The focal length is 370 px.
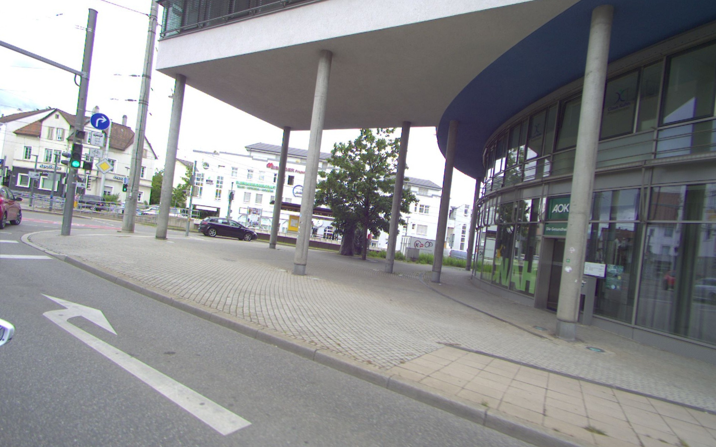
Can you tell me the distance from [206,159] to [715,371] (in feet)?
183

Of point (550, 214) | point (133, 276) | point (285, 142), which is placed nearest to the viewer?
point (133, 276)

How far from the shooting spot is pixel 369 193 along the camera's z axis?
2352cm

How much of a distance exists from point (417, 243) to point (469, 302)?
74.9 ft

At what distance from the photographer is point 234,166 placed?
5353 cm

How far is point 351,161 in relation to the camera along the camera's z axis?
83.4ft

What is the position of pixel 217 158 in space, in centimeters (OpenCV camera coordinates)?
(-2060, -1046, 5325)

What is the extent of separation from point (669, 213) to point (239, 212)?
5135 centimetres

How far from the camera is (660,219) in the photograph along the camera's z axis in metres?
8.97

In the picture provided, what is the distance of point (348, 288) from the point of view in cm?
1052

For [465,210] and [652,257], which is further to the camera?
[465,210]

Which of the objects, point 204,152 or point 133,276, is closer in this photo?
point 133,276

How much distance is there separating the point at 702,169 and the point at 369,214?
66.2ft

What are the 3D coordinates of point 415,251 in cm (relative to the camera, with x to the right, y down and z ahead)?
(481, 150, 3131)

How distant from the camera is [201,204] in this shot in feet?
174

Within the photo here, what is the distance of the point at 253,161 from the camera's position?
176ft

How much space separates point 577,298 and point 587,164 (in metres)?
2.77

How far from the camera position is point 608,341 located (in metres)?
8.23

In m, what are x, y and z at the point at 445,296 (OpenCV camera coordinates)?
(2.86, 2.03, 12.25)

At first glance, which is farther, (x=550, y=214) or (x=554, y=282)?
(x=554, y=282)

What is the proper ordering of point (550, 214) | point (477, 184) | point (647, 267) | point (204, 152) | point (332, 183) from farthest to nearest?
1. point (204, 152)
2. point (477, 184)
3. point (332, 183)
4. point (550, 214)
5. point (647, 267)

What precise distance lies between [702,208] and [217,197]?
5344cm

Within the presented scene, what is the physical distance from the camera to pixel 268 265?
507 inches
